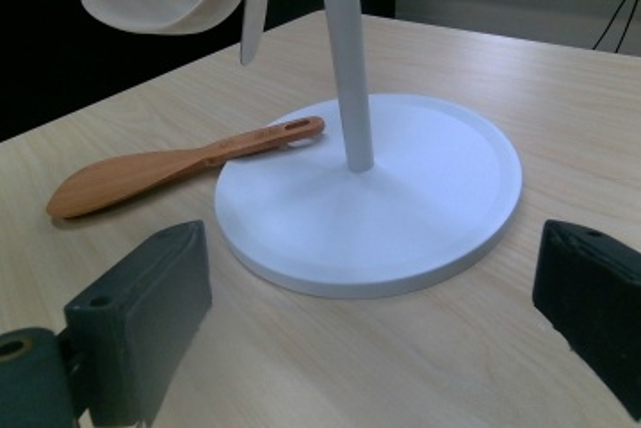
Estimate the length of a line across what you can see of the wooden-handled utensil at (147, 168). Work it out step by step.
True size ≈ 18.4 cm
Opposite edges: (48, 203), (273, 125)
Apparent size = √((273 - 48)² + (203 - 125)²) = 238 px
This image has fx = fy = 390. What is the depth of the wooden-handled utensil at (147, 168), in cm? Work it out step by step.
Depth = focal length · true size / apparent size = 390 · 18.4 / 238 = 30.2 cm
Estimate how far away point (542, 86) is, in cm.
34.2
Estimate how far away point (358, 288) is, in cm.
19.8
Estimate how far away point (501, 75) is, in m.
0.366
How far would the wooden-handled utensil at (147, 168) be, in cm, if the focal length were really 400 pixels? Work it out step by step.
Depth = focal length · true size / apparent size = 400 · 18.4 / 238 = 30.9 cm
